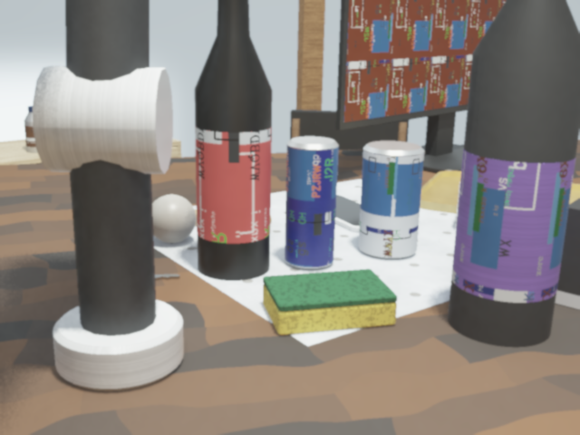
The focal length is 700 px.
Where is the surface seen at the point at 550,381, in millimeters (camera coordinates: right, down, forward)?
(195, 123, 523)

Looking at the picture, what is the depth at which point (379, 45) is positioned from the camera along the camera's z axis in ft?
3.520

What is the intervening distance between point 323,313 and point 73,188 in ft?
0.755

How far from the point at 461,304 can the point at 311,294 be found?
128mm

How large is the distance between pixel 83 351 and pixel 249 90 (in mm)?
289

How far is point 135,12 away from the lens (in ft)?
1.520

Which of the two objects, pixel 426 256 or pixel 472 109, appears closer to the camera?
pixel 472 109

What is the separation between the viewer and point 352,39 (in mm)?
1027

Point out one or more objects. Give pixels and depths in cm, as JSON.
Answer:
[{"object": "monitor", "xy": [410, 66], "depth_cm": 114.2}, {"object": "ball", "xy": [173, 218], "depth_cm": 77.6}, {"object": "can", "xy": [391, 199], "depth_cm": 74.4}]

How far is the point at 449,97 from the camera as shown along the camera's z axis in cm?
124.2

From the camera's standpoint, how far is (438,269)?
74.3 cm

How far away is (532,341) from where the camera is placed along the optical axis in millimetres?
577

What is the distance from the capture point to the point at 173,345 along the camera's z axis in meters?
0.515

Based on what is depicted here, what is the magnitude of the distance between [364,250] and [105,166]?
0.379m

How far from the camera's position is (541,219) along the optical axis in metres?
0.545

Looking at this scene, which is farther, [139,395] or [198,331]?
[198,331]

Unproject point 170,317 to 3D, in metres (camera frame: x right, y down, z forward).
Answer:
(-0.091, 0.077, 0.535)

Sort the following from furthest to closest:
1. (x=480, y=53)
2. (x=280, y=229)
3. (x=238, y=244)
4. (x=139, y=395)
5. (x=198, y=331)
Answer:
1. (x=280, y=229)
2. (x=238, y=244)
3. (x=198, y=331)
4. (x=480, y=53)
5. (x=139, y=395)
